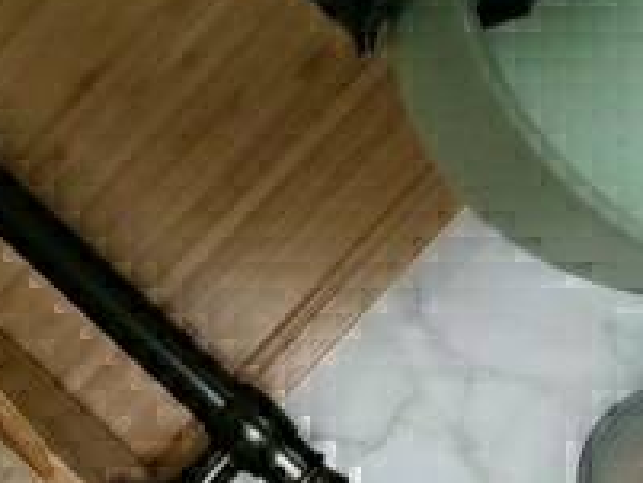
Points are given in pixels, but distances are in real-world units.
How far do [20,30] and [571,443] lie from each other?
31.6cm

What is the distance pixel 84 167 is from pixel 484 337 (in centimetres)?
20.0

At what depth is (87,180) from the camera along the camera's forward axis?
443mm

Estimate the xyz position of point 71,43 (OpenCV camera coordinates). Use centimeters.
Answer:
(-11.5, -9.2, 44.7)

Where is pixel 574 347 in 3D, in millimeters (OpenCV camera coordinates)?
(114, 48, 468)

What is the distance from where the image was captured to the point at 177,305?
1.450 ft

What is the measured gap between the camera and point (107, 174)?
44.4cm

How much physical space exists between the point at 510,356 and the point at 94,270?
0.200 metres

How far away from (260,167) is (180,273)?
2.37 inches

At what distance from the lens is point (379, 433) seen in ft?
1.514

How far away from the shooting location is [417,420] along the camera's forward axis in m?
0.463

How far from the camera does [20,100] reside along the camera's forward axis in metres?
0.444

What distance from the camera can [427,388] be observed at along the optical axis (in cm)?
46.4

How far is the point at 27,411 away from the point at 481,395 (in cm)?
21.0

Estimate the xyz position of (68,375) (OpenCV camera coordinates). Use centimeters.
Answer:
(-11.4, 6.1, 43.7)

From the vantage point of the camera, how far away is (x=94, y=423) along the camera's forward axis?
1.400 feet

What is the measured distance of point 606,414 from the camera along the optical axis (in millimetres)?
467

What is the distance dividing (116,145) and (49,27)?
6.4 centimetres
